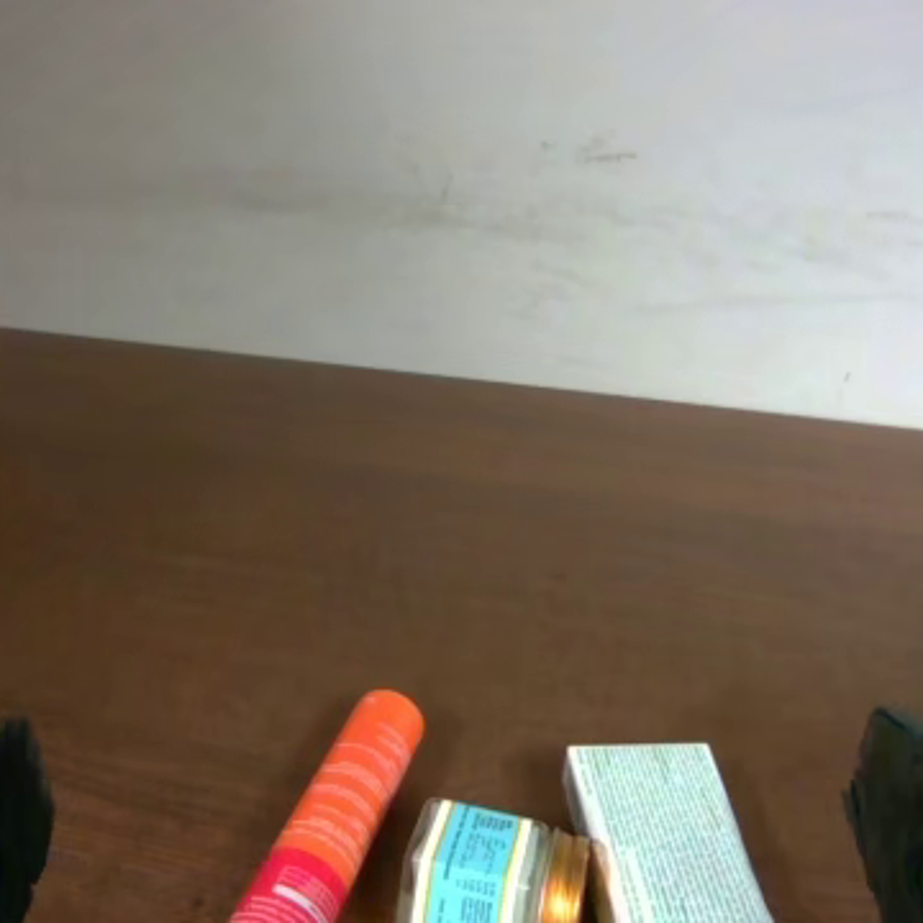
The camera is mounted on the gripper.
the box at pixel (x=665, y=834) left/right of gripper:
right
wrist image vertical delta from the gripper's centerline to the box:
14.7 cm down
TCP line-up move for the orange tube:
3.9 cm to the left, 14.3 cm down
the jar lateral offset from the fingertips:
0.9 cm to the right
